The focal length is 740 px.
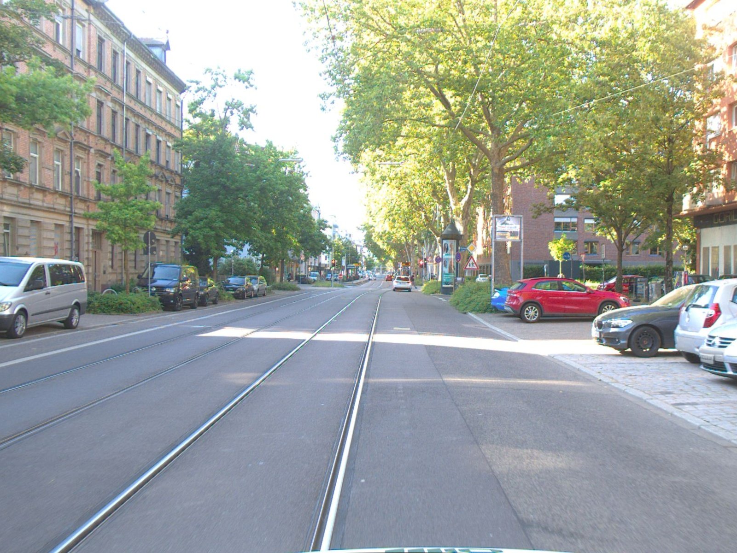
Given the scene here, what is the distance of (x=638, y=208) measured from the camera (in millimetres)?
41063

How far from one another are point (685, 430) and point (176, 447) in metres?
5.23

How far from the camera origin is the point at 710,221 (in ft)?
130

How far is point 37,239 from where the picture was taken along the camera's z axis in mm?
34715

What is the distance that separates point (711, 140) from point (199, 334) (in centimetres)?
3143

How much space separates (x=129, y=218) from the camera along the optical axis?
2892 cm

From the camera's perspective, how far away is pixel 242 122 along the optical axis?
4317 cm

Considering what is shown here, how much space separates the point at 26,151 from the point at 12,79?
1891 centimetres

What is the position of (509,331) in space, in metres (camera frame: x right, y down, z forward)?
(4.23, 1.56, 22.09)

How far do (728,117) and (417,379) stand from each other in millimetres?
32811

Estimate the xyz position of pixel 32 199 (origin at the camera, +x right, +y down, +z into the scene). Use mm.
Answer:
(-14944, -3273, 33858)

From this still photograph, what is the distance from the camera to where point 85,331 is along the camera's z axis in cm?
2070

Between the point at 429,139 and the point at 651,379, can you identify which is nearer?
the point at 651,379

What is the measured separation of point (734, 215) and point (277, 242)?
37.0 m

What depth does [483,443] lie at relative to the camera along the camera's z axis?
6798 mm

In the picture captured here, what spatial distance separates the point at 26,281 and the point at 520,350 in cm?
1270

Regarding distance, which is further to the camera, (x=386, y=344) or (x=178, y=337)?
(x=178, y=337)

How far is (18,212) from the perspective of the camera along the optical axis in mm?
32776

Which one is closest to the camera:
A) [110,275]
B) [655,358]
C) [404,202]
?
[655,358]

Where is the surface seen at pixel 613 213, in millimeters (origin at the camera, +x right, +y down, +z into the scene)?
(14094, -3438, 42191)

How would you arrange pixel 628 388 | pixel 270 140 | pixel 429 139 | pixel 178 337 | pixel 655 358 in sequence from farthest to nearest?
pixel 270 140, pixel 429 139, pixel 178 337, pixel 655 358, pixel 628 388

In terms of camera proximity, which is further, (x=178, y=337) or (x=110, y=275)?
(x=110, y=275)

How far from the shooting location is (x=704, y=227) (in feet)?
132
